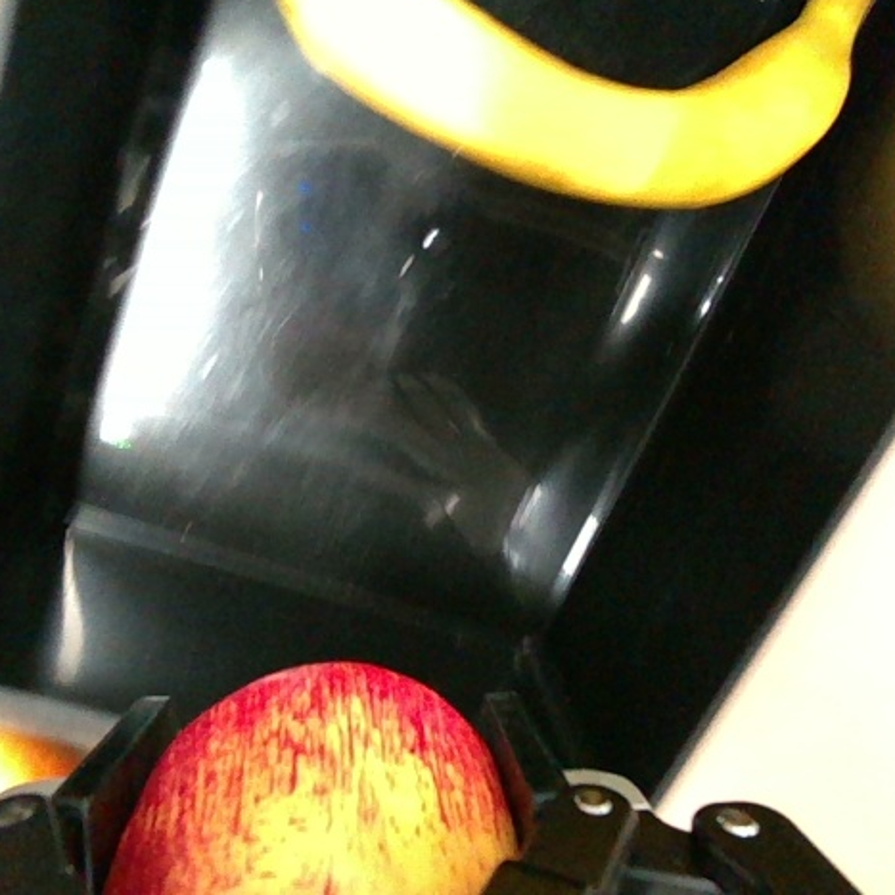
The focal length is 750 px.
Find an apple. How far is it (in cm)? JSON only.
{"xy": [336, 779], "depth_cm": 10.6}
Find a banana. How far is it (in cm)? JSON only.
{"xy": [403, 43], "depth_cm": 21.0}
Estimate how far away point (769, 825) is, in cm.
10.2
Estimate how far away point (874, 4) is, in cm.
24.4
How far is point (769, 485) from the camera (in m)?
0.228
